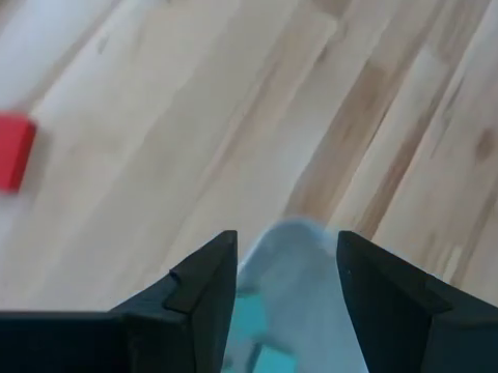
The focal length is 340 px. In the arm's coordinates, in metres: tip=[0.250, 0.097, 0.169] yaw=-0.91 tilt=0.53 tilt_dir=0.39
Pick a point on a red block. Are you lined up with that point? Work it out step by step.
Red block: pixel (9, 130)
Where the gripper would land: (242, 246)
Error right in the image ~ -0.185 m
Error up in the image ~ 0.091 m
Image right, in the arm's axes = (cos(yaw), sin(yaw)) = (cos(-0.91), sin(-0.91)) = (0.614, -0.790)
Image up, in the arm's axes = (-sin(yaw), cos(yaw)) = (0.790, 0.614)
Move = error right * image right + error up * image up = -0.185 * (0.614, -0.790) + 0.091 * (0.790, 0.614) = (-0.042, 0.202) m
New position = tip + move = (0.250, 0.097) + (-0.042, 0.202) = (0.208, 0.299) m
Distance to move = sqrt((-0.042)**2 + 0.202**2) = 0.206 m
Lined up (within 0.02 m)? 0.206 >= 0.02, so no
